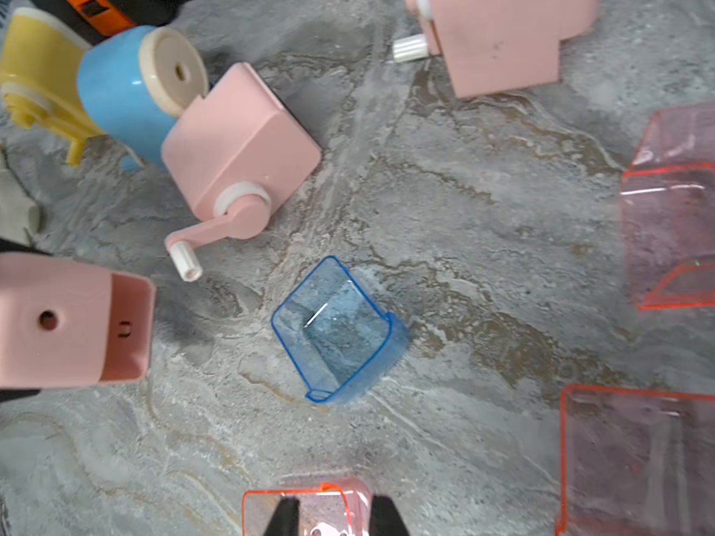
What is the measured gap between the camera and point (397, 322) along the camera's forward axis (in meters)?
0.198

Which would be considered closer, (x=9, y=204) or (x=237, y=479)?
(x=237, y=479)

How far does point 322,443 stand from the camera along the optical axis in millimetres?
212

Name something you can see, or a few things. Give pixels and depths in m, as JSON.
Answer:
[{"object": "blue tray", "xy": [337, 332], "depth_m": 0.227}]

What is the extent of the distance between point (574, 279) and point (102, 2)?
0.423m

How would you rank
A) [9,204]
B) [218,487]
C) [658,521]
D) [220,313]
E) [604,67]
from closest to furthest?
[658,521] < [604,67] < [218,487] < [220,313] < [9,204]

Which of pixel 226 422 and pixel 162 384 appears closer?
pixel 226 422

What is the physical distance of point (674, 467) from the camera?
15.5cm

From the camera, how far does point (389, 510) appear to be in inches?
3.34

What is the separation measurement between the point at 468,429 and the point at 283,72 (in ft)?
0.846

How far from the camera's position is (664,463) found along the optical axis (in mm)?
157

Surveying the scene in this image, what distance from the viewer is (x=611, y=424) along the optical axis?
0.546 feet

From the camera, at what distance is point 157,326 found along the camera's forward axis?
0.933ft

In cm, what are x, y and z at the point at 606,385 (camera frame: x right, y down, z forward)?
(10.4, 4.7, 17.1)

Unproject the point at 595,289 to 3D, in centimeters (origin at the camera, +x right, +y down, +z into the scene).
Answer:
(10.5, 1.0, 18.3)

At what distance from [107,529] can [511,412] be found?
0.270 m

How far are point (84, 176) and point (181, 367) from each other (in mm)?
231

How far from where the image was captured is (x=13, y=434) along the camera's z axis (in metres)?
0.319
